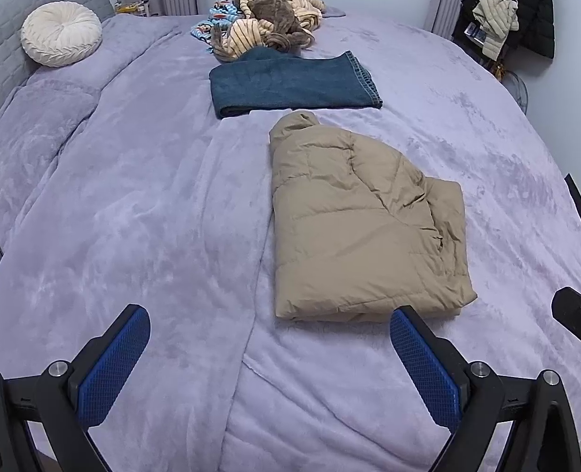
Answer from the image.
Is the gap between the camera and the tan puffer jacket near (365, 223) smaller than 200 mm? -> nope
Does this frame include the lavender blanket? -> yep
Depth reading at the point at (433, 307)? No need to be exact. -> about 330 mm
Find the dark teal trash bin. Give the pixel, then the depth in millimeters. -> There isn't a dark teal trash bin in this view.
